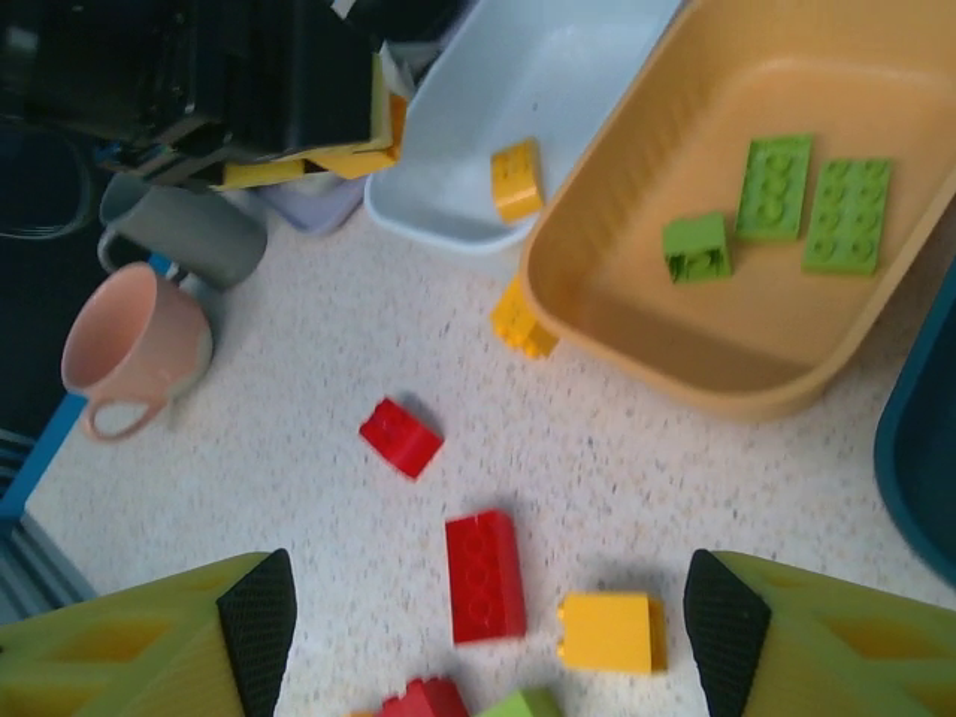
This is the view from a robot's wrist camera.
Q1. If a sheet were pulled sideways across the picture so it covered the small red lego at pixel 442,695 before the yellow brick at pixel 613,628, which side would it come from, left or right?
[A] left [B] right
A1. A

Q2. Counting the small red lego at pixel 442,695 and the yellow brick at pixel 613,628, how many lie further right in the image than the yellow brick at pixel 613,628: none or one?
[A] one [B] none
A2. B

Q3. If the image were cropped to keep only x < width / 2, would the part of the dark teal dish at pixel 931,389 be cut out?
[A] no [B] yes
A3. B

